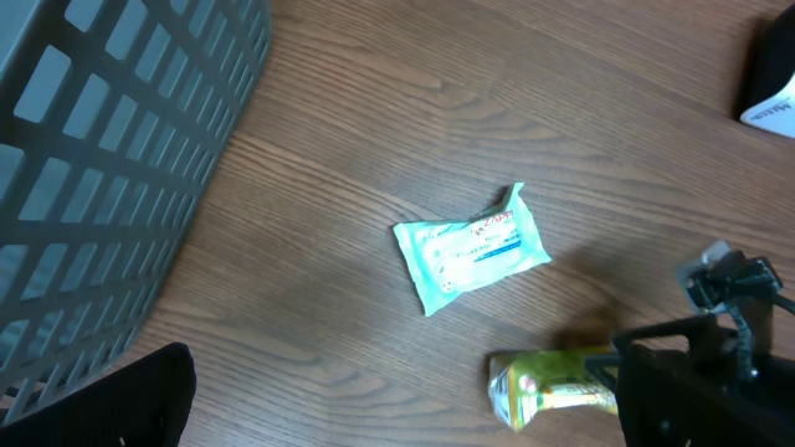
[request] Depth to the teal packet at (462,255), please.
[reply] It's about 35.0 cm away.
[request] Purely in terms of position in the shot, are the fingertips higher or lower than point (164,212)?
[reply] The fingertips are lower in the shot.
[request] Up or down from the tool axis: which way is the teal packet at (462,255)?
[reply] Go down.
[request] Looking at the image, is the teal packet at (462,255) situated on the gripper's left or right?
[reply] Right!
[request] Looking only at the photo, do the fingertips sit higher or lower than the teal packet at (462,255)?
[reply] The fingertips are lower in the photo.
